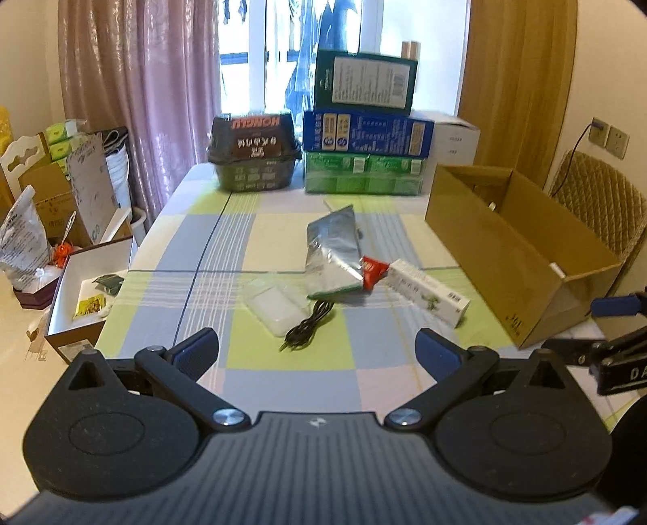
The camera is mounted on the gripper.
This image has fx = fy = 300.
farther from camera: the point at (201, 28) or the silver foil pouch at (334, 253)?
the point at (201, 28)
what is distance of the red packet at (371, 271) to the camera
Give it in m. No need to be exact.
about 0.44 m
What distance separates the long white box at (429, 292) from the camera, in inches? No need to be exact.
about 15 in
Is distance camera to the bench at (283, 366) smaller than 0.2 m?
no
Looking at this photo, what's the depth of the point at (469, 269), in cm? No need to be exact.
about 45 cm
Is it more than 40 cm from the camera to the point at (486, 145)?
yes
